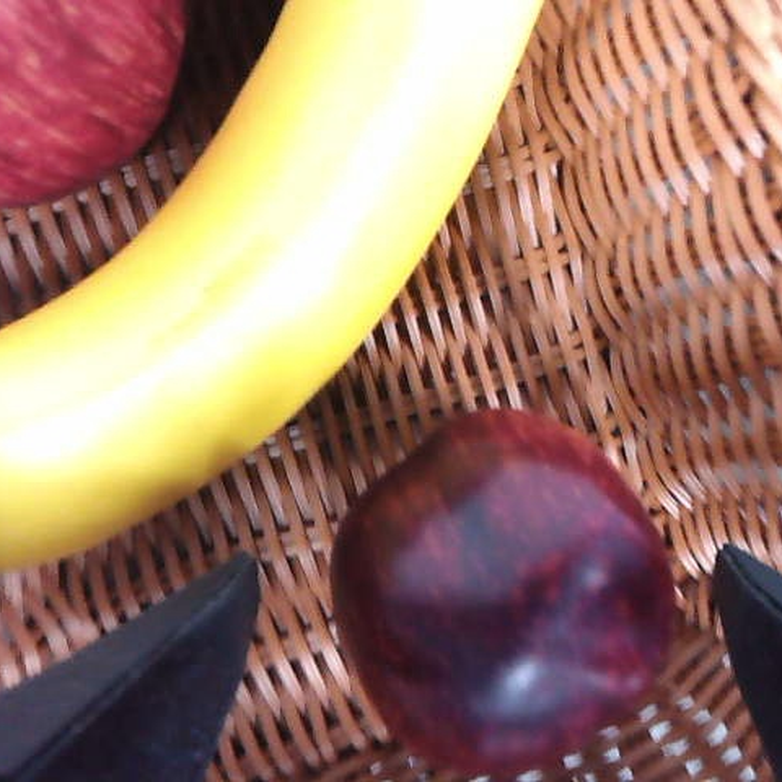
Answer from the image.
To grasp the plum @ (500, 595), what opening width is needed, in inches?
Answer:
Somewhere near 2.1in.
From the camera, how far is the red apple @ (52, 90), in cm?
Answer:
I'd estimate 11.4cm.
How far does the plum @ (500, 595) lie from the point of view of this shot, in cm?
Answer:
Roughly 11.1cm.
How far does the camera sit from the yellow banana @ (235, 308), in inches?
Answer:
The depth is 4.9in.
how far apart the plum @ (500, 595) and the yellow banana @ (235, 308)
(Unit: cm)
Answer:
Around 6.5cm.
